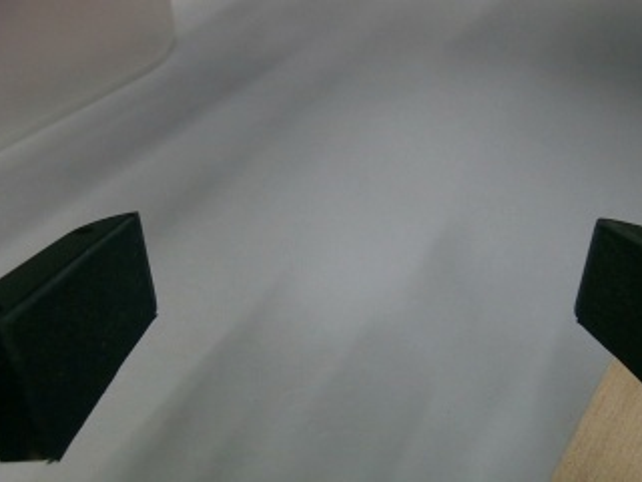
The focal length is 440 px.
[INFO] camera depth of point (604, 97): 190 mm.
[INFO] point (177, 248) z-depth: 144 mm.
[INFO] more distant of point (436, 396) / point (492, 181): Point (492, 181).
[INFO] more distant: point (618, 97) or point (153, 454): Point (618, 97).
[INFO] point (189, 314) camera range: 133 mm.
